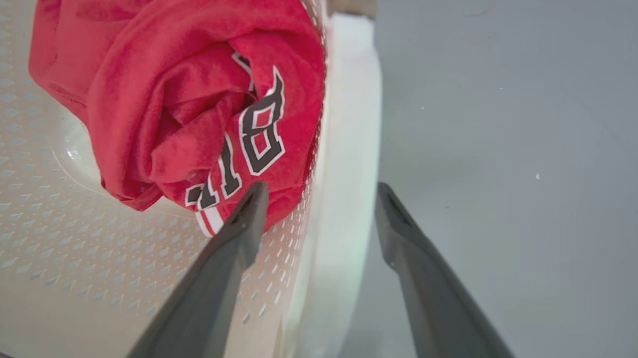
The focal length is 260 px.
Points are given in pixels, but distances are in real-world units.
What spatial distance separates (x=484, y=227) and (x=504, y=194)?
0.036 metres

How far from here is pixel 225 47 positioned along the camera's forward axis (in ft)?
0.476

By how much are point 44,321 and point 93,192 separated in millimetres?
137

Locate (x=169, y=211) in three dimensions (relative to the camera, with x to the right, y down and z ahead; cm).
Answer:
(-14.5, 3.1, 25.2)

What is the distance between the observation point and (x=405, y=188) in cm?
24.2

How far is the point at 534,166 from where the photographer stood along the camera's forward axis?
223 mm

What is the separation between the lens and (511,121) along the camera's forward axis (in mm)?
212

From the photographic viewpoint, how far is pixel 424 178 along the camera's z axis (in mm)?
237

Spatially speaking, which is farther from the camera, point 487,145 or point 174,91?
point 487,145

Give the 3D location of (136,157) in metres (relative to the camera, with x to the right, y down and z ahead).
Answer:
(-0.106, -0.012, 0.150)

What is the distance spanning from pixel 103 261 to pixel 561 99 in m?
0.378

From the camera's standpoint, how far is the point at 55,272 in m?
0.178

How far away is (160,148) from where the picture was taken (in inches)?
5.78

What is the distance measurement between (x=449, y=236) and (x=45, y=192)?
0.377 m

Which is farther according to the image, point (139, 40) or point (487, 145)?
point (487, 145)

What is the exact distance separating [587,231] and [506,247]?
7.3cm

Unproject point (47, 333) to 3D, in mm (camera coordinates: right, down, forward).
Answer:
(-158, 90, 143)

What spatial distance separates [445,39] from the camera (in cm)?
19.7

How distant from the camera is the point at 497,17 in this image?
189 mm

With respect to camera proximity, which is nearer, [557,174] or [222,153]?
[222,153]

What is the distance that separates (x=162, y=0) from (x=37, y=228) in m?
0.211
